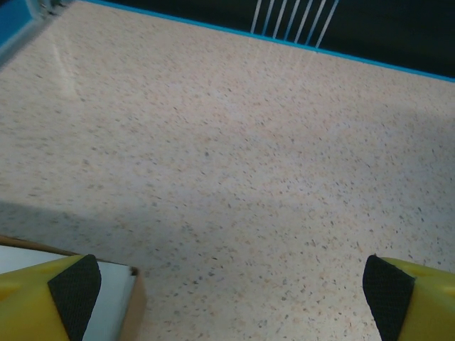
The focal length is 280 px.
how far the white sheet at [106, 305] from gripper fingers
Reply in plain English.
2.5 inches in a straight line.
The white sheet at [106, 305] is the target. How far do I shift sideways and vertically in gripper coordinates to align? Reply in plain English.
You'd move 2.1 inches left and 1.3 inches down.
